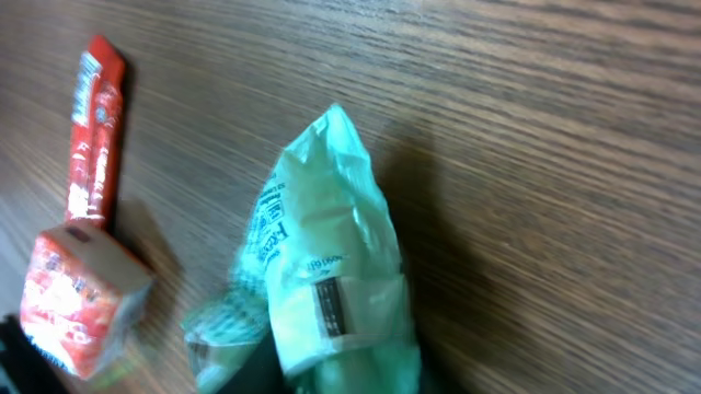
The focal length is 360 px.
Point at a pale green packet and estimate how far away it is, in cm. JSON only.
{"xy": [320, 284], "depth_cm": 6.6}
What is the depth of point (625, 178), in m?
0.070
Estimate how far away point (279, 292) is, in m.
0.069
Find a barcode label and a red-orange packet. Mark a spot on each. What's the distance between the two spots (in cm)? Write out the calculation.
Barcode label: at (91, 67), depth ~ 16.5 cm
Red-orange packet: at (95, 118), depth ~ 16.9 cm
Gap in the image plane ~ 2.4 cm
Depth gap = 16.9 - 16.5 = 0.4 cm
Straight-line distance = sqrt(gap in the image plane**2 + depth gap**2) = sqrt(2.4**2 + 0.4**2) = 2.4 cm
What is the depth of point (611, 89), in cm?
6.9
